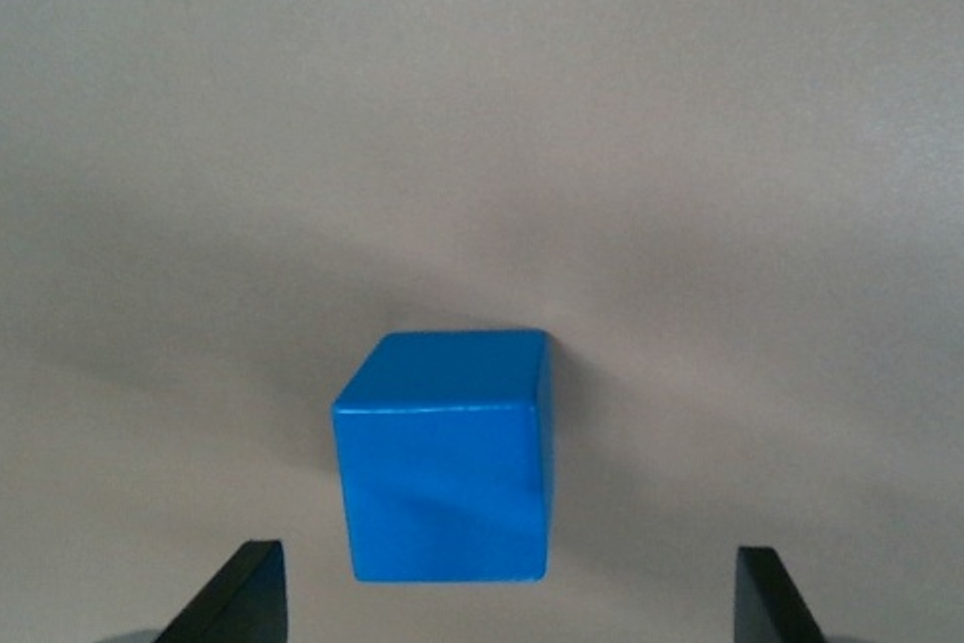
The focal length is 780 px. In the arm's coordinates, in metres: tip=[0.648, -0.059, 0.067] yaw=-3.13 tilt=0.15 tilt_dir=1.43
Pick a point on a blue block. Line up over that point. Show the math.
Blue block: pixel (442, 420)
Where the gripper would land: (526, 507)
Gap right in the picture ≈ -0.020 m
Gap up in the picture ≈ 0.022 m
Picture right, in the arm's axes = (cos(yaw), sin(yaw)) = (cos(-3.13), sin(-3.13)) = (-1.000, -0.012)
Picture up, in the arm's axes = (-sin(yaw), cos(yaw)) = (0.012, -1.000)
Move = gap right × picture right + gap up × picture up = -0.020 × (-1.000, -0.012) + 0.022 × (0.012, -1.000) = (0.020, -0.022) m
New position = tip + move = (0.648, -0.059) + (0.020, -0.022) = (0.668, -0.081) m
Length of the move = √(0.020² + (-0.022)²) = 0.030 m
Lined up already (within 0.02 m)? 0.030 ≥ 0.02, so no
